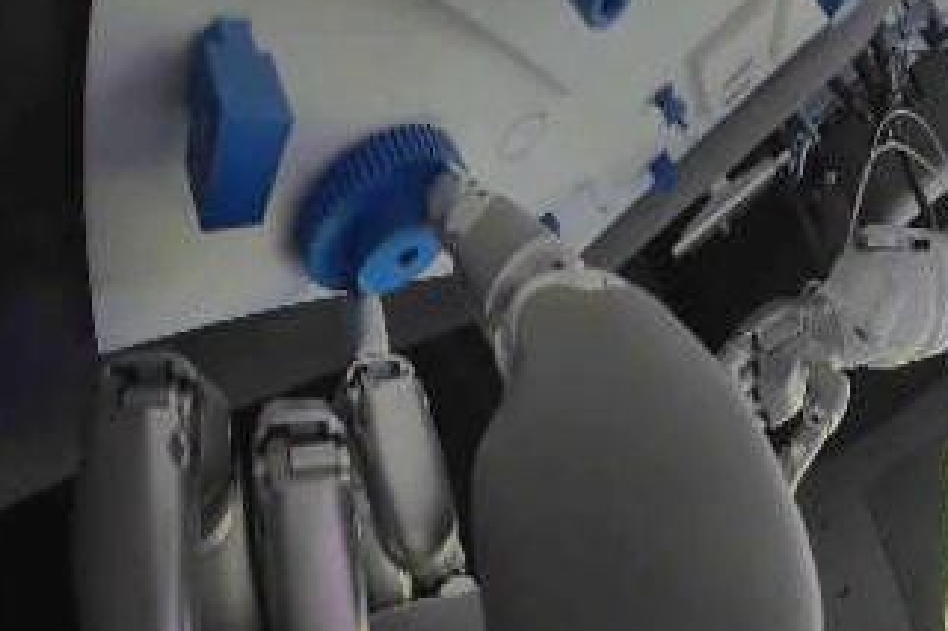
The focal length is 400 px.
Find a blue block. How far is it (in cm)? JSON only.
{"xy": [238, 125], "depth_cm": 5.0}
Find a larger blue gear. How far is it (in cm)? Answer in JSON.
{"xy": [362, 226], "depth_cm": 11.2}
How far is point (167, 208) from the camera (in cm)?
7.7
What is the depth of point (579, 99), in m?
0.153
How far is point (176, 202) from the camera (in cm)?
7.8
